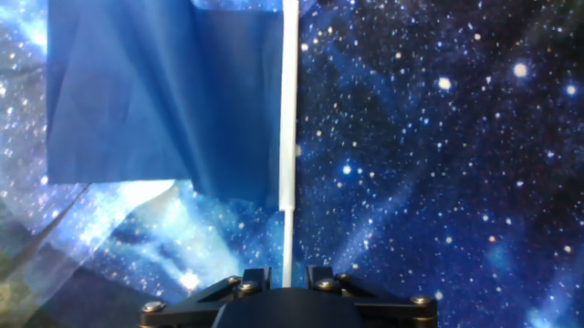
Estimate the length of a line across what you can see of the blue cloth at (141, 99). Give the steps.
True size ≈ 15.8 cm
Opposite edges: (46, 97), (279, 104)
Size in pixels = √((279 − 46)² + (104 − 97)²) = 233 px
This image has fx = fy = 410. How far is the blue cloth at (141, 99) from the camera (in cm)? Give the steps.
Depth = focal length × true size / size in pixels = 410 × 15.8 / 233 = 27.8 cm
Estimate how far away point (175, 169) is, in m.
0.279
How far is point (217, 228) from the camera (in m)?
0.277
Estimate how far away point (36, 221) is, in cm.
27.6
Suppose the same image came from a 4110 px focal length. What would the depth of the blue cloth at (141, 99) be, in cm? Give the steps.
Depth = focal length × true size / size in pixels = 4110 × 15.8 / 233 = 278.7 cm
